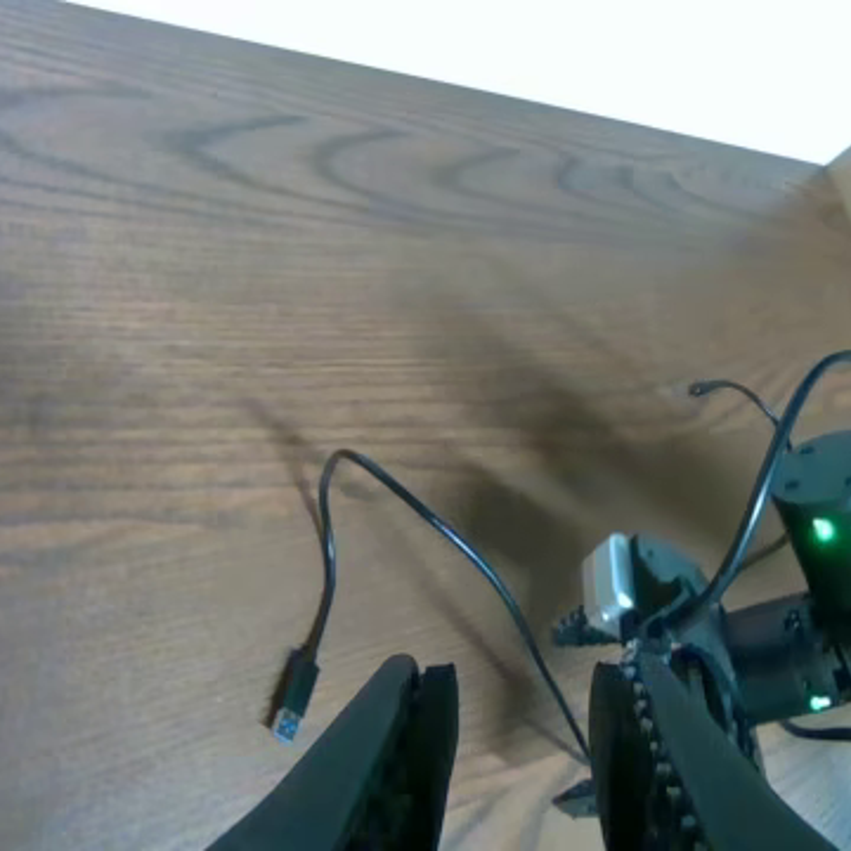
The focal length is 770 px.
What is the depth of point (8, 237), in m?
0.395
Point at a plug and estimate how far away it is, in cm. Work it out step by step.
Position in the image: (296, 684)
Edges: (279, 738), (307, 653)
Size in pixels = √((307 - 279)² + (738 - 653)²) = 89 px
Physical size ≈ 4.2 cm
Distance from the camera = focal length × physical size / size in pixels = 770 × 4.2 / 89 = 36.3 cm
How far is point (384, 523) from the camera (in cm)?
45.6
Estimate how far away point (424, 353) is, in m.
0.526
